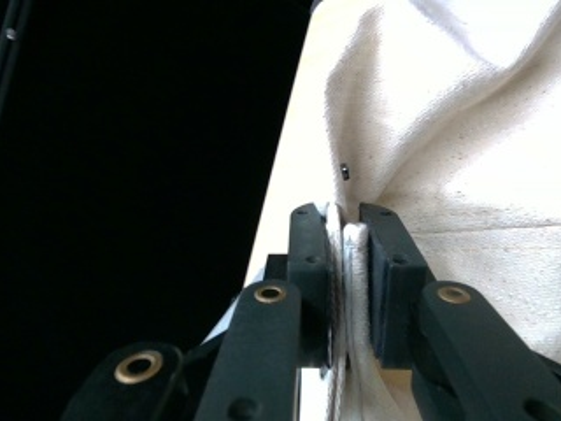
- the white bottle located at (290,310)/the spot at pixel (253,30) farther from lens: No white bottle in this image.
- cloth (x, y): (553,176)
- 3D distance between the spot at pixel (7,260) and the spot at pixel (111,292): 25.2 cm.
